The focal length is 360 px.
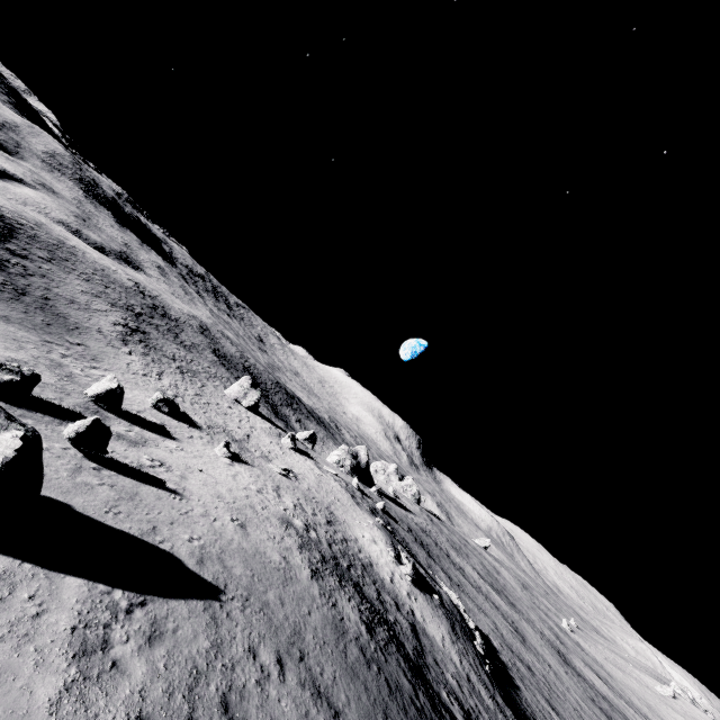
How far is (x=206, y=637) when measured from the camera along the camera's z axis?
32.1 feet

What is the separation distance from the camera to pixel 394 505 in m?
79.2

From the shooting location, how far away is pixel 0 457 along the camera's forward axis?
830 cm

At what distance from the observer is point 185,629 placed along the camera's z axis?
9.52 metres

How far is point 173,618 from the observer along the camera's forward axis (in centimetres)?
961

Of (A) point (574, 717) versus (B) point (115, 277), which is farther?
(B) point (115, 277)

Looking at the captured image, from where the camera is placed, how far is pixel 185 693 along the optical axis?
7898 millimetres

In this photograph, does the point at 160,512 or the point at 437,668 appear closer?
the point at 160,512

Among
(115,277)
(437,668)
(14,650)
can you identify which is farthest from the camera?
(115,277)

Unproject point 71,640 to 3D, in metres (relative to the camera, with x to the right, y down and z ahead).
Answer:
(-5.89, 5.73, 7.35)

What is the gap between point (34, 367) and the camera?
24875 millimetres

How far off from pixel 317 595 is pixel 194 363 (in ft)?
183

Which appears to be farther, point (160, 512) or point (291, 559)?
point (291, 559)

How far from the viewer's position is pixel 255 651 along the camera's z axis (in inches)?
415

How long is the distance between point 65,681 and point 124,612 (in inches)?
86.3

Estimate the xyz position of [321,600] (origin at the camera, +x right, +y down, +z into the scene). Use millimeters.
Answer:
(-1781, 11019, 16516)

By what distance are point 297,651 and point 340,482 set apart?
4132 centimetres

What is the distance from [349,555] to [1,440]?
23.1 metres

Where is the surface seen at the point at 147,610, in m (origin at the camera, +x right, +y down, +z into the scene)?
(-5.46, 6.45, 9.27)

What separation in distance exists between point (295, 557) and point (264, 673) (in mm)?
8902

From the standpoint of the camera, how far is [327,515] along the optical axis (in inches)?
1272

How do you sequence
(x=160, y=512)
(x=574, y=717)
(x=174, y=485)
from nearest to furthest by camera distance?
1. (x=160, y=512)
2. (x=174, y=485)
3. (x=574, y=717)

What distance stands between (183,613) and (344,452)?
65.3m
